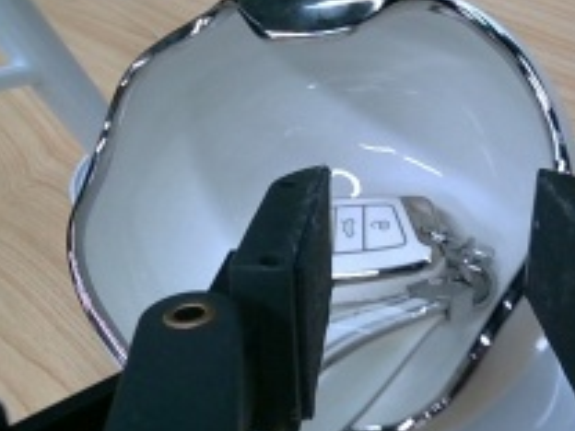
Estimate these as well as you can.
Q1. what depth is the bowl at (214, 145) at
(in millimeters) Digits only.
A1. 213

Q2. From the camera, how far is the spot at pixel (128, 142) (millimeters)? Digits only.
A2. 186

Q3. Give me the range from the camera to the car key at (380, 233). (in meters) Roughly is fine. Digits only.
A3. 0.19

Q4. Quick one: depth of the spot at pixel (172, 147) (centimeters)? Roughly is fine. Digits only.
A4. 20

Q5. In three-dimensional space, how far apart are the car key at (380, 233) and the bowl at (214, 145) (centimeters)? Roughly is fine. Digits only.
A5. 7

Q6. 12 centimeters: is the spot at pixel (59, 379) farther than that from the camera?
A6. Yes.

